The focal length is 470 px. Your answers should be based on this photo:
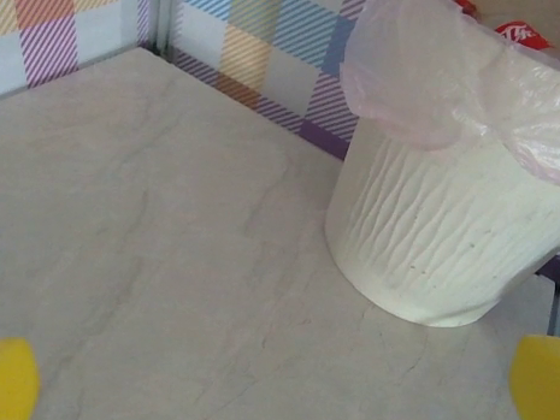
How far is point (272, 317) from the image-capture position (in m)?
0.471

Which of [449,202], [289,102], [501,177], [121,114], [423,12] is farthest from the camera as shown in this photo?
[289,102]

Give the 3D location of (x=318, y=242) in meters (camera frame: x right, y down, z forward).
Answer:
(0.045, 0.037, 0.555)

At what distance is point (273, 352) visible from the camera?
44.6 cm

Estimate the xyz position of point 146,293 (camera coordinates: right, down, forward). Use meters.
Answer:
(-0.129, 0.080, 0.456)

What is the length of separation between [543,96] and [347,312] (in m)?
0.284

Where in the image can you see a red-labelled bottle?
(518, 34)

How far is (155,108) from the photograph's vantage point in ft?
2.161

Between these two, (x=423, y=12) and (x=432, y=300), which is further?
(x=432, y=300)

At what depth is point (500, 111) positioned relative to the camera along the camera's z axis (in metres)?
0.315

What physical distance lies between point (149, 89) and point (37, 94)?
152mm

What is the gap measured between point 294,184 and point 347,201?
0.427 ft

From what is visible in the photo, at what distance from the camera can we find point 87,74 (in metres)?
0.678

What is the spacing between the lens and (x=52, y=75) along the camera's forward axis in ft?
2.163

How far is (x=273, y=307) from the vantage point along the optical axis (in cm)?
47.9

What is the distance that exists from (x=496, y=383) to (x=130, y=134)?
50.8cm

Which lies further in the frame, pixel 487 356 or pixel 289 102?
pixel 289 102

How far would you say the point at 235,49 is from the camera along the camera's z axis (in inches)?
29.76
